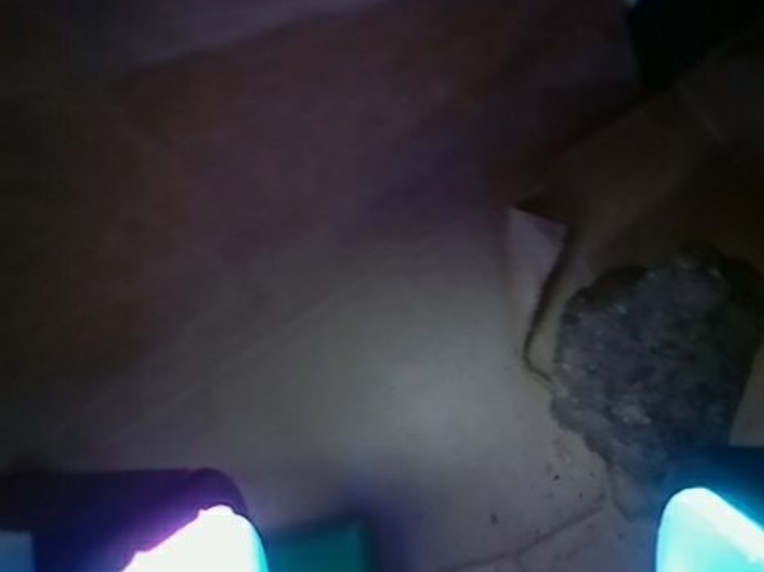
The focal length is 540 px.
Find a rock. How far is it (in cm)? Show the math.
Position in the image: (655, 345)
Edges: (556, 340), (737, 407)
Size in pixels = √((737 − 556)² + (407 − 340)²) = 193 px
True size ≈ 2.8 cm
Distance from the camera = focal length × true size ÷ size in pixels = 540 × 2.8 ÷ 193 = 7.8 cm
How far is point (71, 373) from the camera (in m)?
0.109
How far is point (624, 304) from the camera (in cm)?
7.9
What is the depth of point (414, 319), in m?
0.111
